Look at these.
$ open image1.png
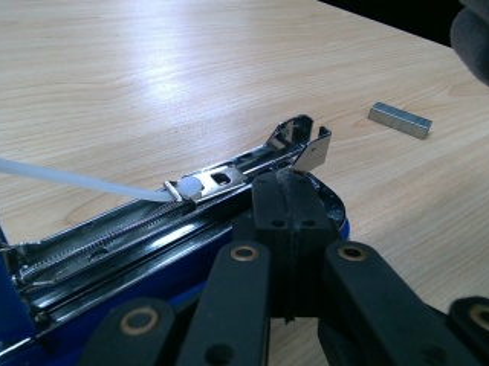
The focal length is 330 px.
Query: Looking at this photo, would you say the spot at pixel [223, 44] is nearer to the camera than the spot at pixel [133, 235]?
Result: no
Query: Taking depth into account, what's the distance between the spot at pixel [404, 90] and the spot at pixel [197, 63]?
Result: approx. 0.161m
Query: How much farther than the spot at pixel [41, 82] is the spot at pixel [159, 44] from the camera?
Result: approx. 0.071m
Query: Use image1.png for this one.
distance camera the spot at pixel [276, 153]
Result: approx. 0.105m
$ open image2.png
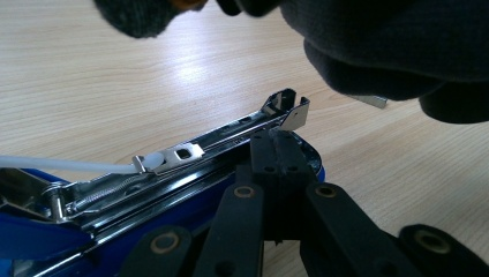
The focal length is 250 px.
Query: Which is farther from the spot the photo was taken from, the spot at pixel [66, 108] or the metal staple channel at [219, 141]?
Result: the spot at pixel [66, 108]
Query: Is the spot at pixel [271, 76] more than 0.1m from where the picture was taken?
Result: yes
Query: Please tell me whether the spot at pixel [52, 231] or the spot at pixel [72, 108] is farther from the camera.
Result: the spot at pixel [72, 108]
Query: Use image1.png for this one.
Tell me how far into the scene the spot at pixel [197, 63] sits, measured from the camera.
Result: approx. 0.262m
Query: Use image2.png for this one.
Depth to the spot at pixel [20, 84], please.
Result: approx. 0.191m
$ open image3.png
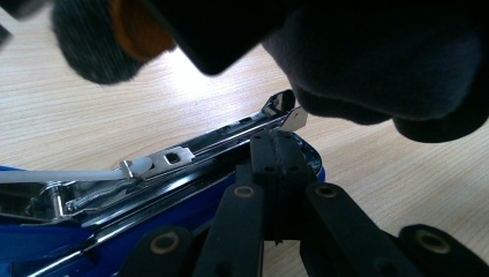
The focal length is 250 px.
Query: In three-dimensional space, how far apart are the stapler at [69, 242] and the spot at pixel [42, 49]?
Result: approx. 0.256m
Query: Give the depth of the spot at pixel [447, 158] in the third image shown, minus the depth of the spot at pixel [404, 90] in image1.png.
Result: -0.097m
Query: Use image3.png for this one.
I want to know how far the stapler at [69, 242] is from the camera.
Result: approx. 0.076m
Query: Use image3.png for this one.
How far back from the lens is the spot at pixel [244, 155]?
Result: approx. 0.112m
